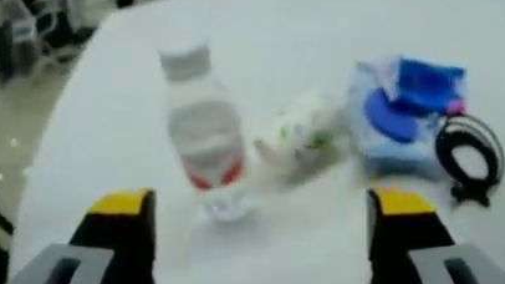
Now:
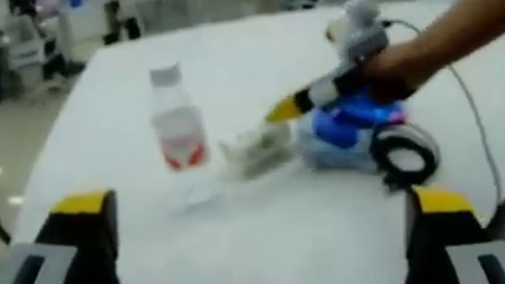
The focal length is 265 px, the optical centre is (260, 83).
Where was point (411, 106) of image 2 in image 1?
[466, 93]
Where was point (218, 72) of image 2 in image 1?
[244, 39]
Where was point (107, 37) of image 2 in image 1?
[120, 1]
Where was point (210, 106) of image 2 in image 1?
[238, 82]
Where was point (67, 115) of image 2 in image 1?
[70, 93]
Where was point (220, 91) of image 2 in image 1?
[249, 63]
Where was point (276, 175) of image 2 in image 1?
[327, 179]
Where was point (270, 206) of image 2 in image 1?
[322, 222]
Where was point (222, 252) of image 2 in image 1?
out of view
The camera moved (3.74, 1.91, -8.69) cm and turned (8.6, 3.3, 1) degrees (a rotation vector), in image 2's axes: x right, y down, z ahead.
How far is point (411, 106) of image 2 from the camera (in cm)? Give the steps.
In image 1: (466, 93)
Lens distortion: too large to triangulate
Depth by eye ~ 45.9 cm
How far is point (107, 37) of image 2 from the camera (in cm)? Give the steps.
In image 1: (120, 1)
Lens distortion: too large to triangulate
Depth by eye ~ 344.0 cm
